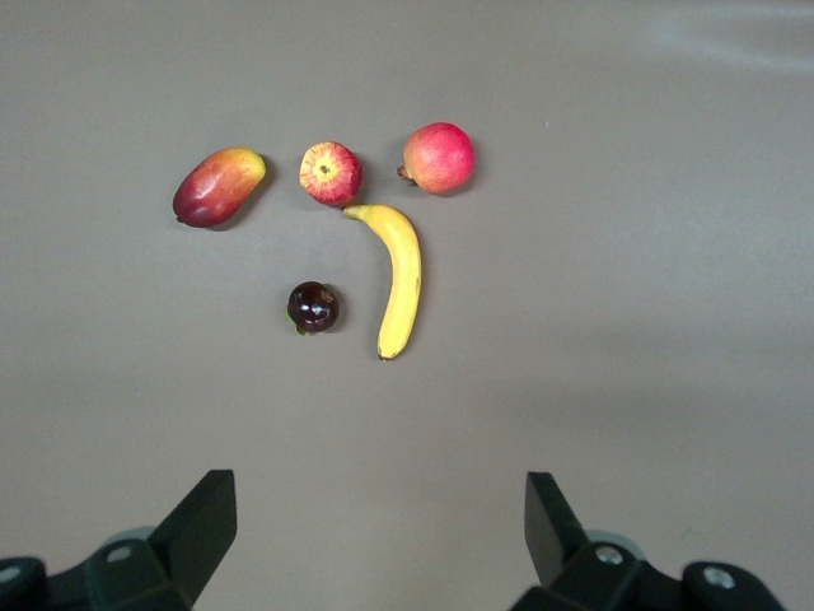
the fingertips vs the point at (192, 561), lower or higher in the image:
Higher.
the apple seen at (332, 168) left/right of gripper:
Left.
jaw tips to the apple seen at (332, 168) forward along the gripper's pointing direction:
39.3 centimetres.
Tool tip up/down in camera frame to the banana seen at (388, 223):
Up.
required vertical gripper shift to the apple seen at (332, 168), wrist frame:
Up 18.4 centimetres.
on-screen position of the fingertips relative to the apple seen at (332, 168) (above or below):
Below.
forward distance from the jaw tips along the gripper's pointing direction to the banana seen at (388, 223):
41.9 centimetres.
